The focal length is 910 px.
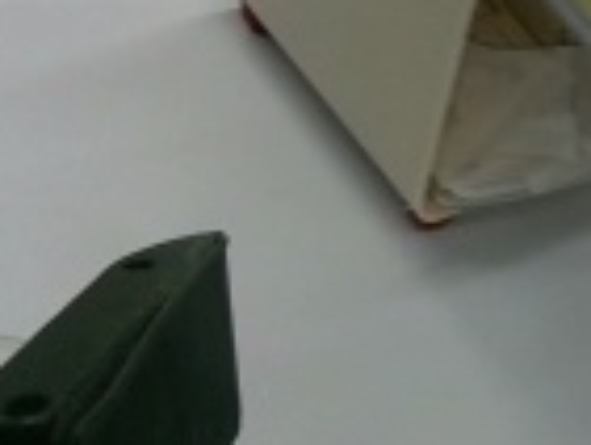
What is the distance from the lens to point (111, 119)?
12.87 inches

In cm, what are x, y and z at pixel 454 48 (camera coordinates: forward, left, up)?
(23.4, -4.1, 4.5)

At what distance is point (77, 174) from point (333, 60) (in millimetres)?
88

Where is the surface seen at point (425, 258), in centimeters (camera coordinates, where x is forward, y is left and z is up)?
(28.9, -4.2, -1.1)

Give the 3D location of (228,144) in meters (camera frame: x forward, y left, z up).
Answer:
(0.323, 0.021, 0.027)

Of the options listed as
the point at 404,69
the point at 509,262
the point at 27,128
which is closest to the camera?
the point at 404,69

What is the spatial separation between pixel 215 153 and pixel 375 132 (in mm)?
60

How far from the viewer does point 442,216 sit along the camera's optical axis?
0.280 metres

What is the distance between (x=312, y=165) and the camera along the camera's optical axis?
1.044ft

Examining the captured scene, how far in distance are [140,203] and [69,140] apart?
1.48 inches

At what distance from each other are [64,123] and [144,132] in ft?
0.082

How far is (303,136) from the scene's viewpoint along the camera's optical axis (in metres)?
0.329

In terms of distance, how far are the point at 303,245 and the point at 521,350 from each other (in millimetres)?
75

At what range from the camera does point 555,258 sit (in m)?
0.294

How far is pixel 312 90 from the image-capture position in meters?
0.350

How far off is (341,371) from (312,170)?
85 millimetres

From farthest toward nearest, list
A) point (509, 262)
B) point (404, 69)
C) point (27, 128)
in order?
point (27, 128)
point (509, 262)
point (404, 69)

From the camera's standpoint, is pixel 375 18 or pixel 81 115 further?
pixel 81 115

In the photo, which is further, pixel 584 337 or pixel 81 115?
pixel 81 115

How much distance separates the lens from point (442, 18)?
0.775 ft

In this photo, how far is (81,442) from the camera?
69 mm

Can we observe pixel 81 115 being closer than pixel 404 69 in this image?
No

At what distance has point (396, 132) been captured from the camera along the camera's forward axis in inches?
10.75
